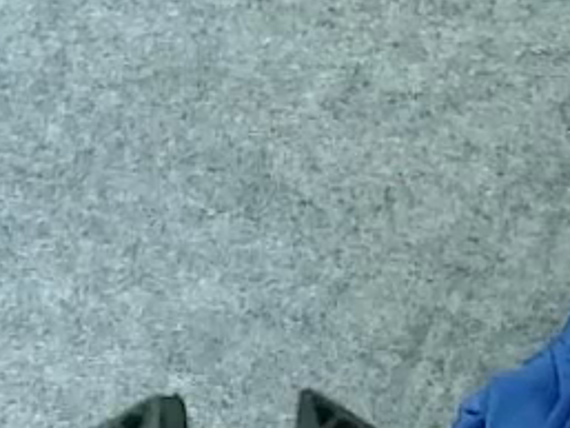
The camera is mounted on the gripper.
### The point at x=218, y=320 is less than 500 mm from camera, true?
yes

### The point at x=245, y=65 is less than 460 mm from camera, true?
yes

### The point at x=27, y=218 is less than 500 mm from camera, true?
yes

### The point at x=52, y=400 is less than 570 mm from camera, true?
yes

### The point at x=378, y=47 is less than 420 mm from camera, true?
yes

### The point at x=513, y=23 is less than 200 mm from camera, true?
no

